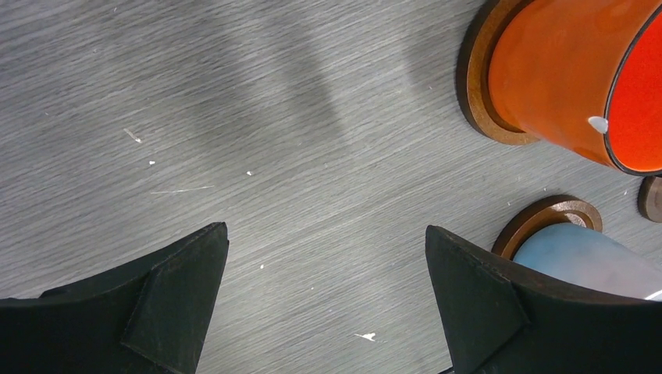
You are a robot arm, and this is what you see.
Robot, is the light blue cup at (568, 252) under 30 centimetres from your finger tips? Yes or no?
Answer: yes
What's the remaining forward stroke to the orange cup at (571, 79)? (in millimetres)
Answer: 54 millimetres
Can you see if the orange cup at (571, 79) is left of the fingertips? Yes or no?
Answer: no
